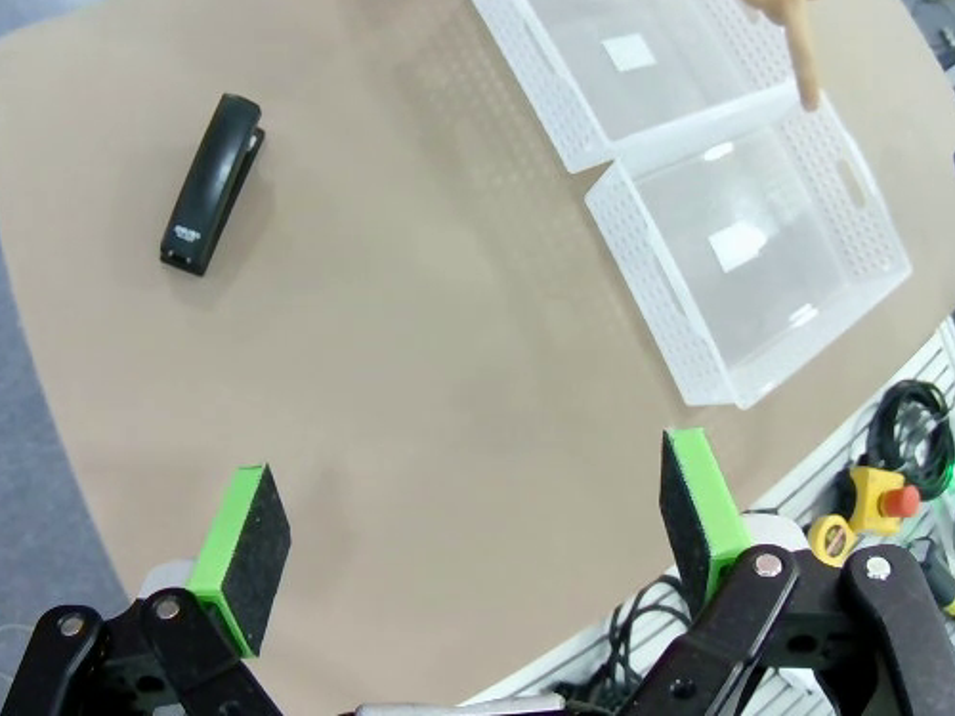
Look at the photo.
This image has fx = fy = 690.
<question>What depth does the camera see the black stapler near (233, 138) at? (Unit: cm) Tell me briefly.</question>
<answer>Depth: 43.7 centimeters.</answer>
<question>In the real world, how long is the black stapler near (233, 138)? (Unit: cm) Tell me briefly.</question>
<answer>Approximately 11.9 centimeters.</answer>
